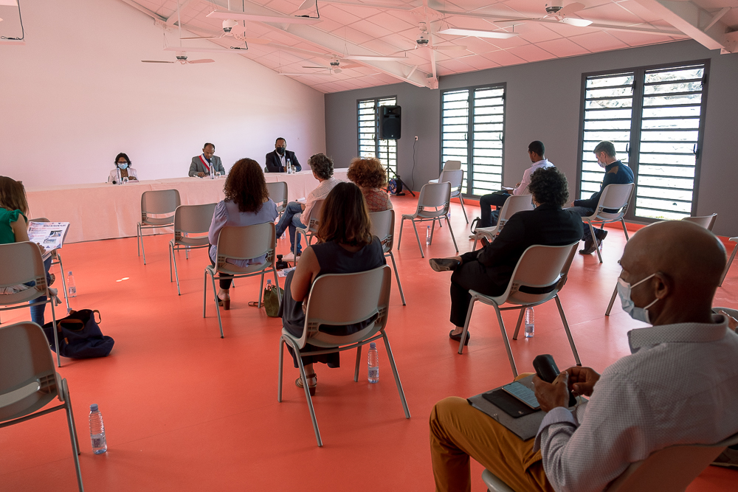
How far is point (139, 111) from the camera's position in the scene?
11742mm

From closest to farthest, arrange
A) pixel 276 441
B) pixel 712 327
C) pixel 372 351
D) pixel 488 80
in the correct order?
pixel 712 327, pixel 276 441, pixel 372 351, pixel 488 80

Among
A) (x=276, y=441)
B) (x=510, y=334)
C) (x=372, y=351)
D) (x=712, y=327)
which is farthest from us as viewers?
(x=510, y=334)

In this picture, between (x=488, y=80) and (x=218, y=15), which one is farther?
(x=488, y=80)

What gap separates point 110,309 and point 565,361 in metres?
3.79

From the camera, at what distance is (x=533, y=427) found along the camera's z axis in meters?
1.58

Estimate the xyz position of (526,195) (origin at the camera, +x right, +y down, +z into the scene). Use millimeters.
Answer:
(1721, -556, 5656)

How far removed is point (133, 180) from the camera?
314 inches

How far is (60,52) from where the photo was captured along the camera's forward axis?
34.8 ft

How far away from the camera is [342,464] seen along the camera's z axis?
2363 millimetres

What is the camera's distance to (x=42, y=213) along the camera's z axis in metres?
6.96

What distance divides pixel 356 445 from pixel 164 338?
206cm

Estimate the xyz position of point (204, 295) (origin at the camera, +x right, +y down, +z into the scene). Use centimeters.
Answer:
(-145, 43, 454)

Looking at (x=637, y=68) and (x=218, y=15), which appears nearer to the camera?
(x=218, y=15)

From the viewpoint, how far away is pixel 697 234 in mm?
1228

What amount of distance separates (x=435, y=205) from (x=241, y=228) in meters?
3.17

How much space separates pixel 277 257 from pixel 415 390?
309 centimetres

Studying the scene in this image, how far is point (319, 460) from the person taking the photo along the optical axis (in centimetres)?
239

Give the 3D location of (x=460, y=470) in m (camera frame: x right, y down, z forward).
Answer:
(0.31, 0.78, 1.79)

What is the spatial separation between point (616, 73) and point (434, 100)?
14.7 ft

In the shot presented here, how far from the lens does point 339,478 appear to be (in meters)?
2.26

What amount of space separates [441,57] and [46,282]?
8.49 metres

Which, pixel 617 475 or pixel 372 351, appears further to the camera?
pixel 372 351
